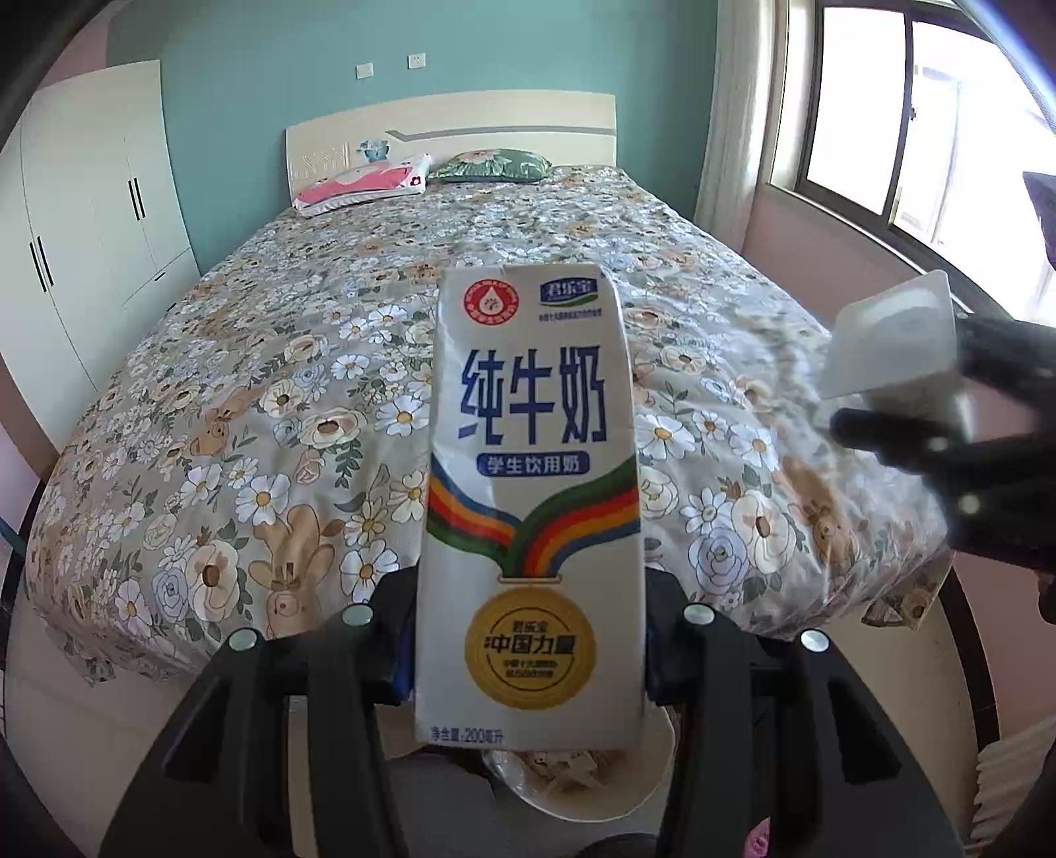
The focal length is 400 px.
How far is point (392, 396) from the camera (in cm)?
52.7
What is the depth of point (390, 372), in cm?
55.5
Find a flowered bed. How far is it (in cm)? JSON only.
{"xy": [264, 396], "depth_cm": 52.2}
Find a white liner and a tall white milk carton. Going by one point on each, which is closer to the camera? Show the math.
White liner: pixel (581, 779), depth ~ 52.8 cm
Tall white milk carton: pixel (532, 462), depth ~ 8.6 cm
Depths: 8.6 < 52.8
Closer: tall white milk carton
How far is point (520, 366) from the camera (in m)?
0.093
